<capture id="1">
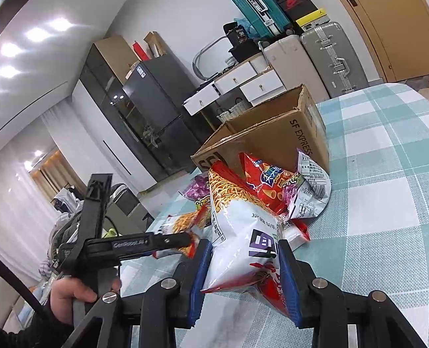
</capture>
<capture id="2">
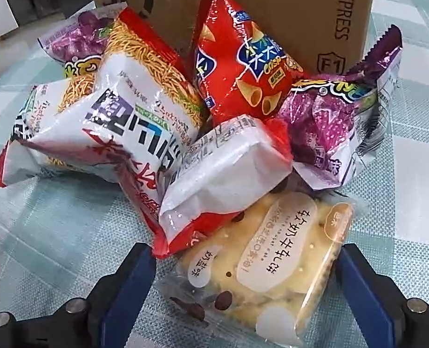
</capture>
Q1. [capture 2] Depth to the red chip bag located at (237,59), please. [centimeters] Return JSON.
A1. {"result_cm": 13.6}

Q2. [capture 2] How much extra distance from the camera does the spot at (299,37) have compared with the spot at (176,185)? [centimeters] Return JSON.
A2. {"result_cm": 4.8}

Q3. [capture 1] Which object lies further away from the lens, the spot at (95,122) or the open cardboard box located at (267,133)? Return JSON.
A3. {"result": "spot at (95,122)"}

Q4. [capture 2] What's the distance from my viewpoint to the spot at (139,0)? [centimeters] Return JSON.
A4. {"result_cm": 16.5}

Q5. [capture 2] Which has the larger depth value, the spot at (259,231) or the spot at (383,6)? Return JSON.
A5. {"result": "spot at (383,6)"}

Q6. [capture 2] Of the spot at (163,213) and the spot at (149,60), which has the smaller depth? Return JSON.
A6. {"result": "spot at (163,213)"}

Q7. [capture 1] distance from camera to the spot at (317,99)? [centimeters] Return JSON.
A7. {"result_cm": 139.9}

